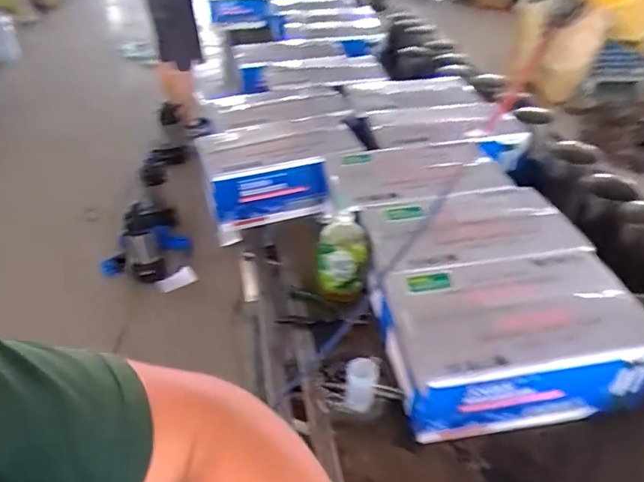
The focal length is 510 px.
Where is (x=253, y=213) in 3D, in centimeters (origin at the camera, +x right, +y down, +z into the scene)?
(-18.1, -7.4, 133.8)

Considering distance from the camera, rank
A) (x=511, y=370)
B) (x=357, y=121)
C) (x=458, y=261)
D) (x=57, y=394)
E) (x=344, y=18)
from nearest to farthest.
(x=57, y=394), (x=511, y=370), (x=458, y=261), (x=357, y=121), (x=344, y=18)

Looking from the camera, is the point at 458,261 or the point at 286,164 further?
the point at 286,164

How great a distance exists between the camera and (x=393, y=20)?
7.535ft

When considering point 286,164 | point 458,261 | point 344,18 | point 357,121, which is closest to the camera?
point 458,261

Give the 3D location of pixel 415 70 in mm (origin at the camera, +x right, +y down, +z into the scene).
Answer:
(350, -638, 1909)

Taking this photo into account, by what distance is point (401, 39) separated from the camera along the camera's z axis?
2.10 metres

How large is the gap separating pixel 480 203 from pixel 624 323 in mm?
380

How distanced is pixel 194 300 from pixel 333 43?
129.1 cm

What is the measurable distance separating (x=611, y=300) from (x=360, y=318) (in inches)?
17.48

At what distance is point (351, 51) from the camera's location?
211.8 centimetres

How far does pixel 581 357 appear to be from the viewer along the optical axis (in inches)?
31.18

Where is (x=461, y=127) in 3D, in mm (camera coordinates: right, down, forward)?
(381, -312, 1397)

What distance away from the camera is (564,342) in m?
0.80

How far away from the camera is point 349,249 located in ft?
3.46

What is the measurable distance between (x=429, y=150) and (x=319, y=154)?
291mm

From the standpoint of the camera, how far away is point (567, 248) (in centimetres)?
98.4

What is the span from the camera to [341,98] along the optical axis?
161.4 cm

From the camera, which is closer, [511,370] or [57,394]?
[57,394]

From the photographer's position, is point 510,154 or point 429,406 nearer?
point 429,406

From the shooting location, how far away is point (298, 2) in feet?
8.72

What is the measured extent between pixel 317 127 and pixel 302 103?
0.606 ft

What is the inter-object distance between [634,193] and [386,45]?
125.5 cm
